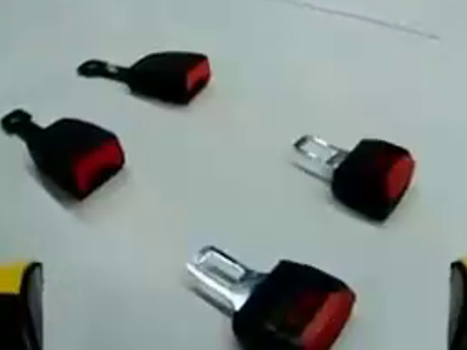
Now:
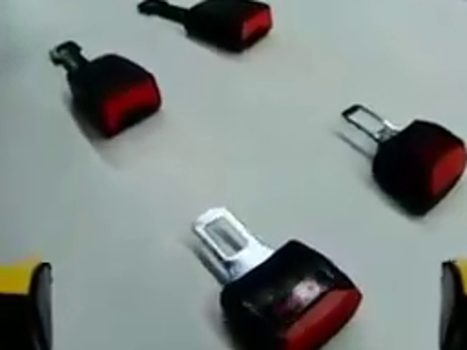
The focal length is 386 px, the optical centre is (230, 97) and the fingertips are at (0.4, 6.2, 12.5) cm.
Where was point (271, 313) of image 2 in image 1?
[286, 325]
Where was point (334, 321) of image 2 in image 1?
[337, 323]
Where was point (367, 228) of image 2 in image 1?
[338, 240]
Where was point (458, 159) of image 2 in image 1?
[406, 167]
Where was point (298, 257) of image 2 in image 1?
[294, 273]
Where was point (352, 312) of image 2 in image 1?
[349, 313]
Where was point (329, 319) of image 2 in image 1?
[333, 322]
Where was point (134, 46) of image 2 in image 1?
[80, 108]
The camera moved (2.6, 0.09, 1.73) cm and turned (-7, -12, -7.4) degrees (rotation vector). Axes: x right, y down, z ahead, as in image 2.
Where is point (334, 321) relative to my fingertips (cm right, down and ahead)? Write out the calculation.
Match in image 1: (337, 323)
Lens distortion: significant, but it mostly cancels in the depth
With the camera's turn undone = (337, 323) rotated by (7, 12, 7.4) degrees = (392, 294)
Shift in x = 392 - 334 = 58 px
Pixels from centre = 392 - 230 = 162 px
Depth = (focal length * move right - pixels from centre * move ahead) / shift = (386 * 2.6 - 162 * 1.73) / 58 = (1003.6 - 280.26) / 58 = 723.34 / 58 = 12.5 cm
Right of the camera: about 3.9 cm
Down from the camera: about 8.6 cm
From the fingertips = (right, down, depth) - fingertips = (3.9, 8.6, 12.5) - (0.4, 6.2, 12.5) = (3.5, 2.4, 0.0) cm
Between the fingers? no
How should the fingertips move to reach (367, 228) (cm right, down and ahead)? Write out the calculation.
Match in image 1: (338, 240)
Lens distortion: too large to triangulate
Depth by eye: about 19.1 cm
Right of the camera: about 7.4 cm
Down from the camera: about 7.1 cm
From the fingertips = (right, down, depth) - fingertips = (7.4, 7.1, 19.1) - (0.4, 6.2, 12.5) = (7.0, 0.9, 6.6) cm
Between the fingers? no
